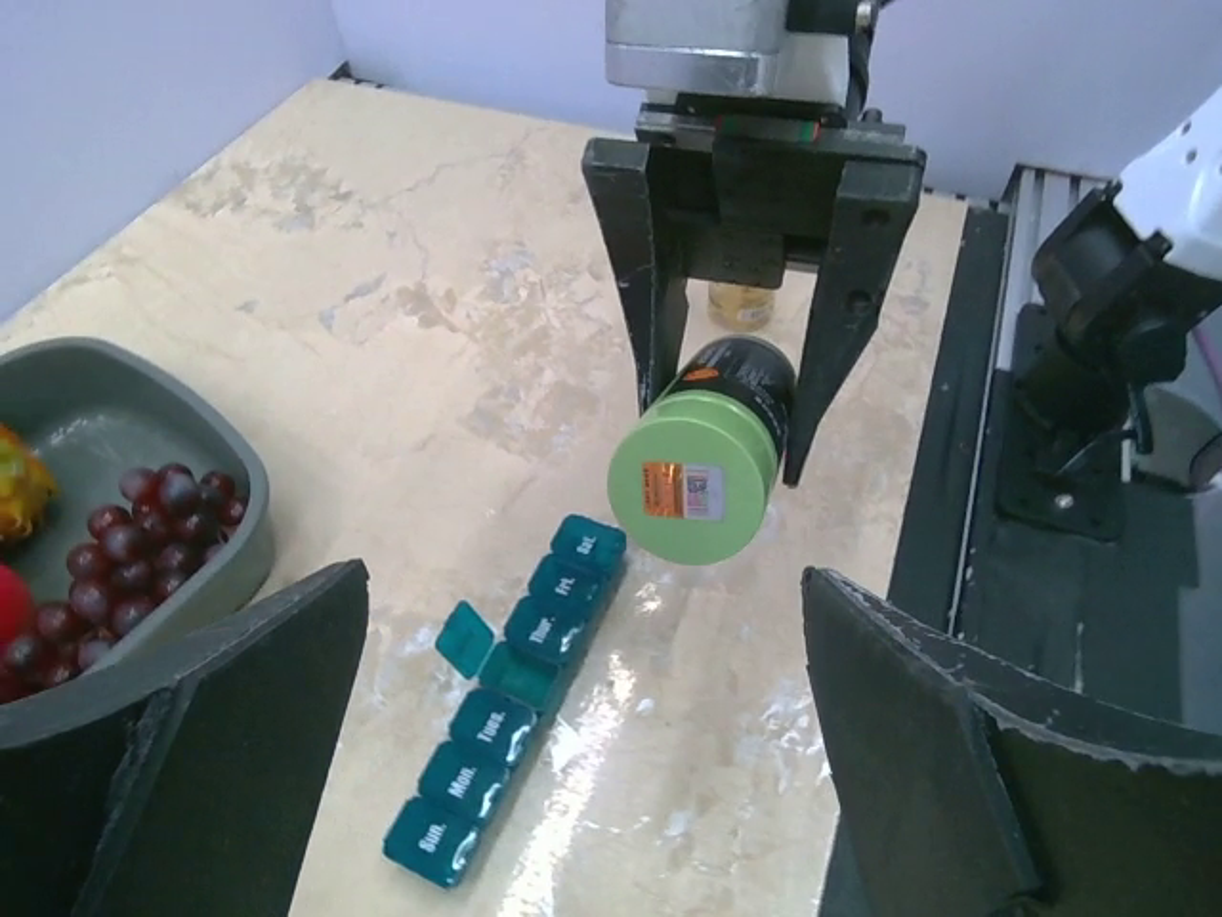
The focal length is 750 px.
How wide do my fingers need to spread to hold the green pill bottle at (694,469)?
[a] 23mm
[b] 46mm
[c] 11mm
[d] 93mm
b
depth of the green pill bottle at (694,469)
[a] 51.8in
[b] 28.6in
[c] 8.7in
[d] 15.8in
c
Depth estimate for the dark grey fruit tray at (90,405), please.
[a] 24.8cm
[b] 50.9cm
b
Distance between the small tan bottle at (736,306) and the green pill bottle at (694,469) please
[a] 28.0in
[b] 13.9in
b
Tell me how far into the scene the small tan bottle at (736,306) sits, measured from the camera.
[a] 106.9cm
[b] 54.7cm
b
